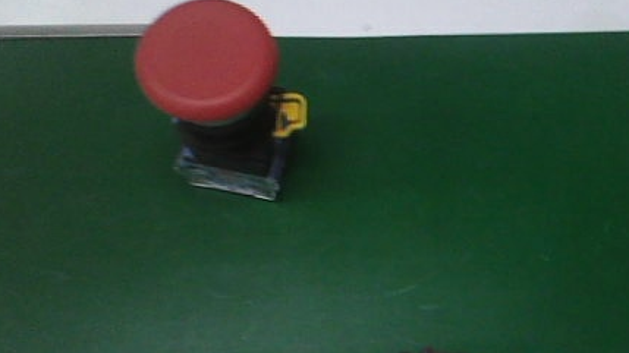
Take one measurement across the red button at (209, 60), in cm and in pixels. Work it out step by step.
Actual size ≈ 4.0 cm
Edge pixels: (135, 60), (277, 60)
Size in pixels = 277 - 135 = 142 px
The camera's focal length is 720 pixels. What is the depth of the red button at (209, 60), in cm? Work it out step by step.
Distance = focal length × actual size / size in pixels = 720 × 4.0 / 142 = 20.3 cm
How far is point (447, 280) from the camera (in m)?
0.262
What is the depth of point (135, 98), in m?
0.273
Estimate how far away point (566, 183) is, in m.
0.276
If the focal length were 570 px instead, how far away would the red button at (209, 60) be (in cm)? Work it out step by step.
Distance = focal length × actual size / size in pixels = 570 × 4.0 / 142 = 16.1 cm
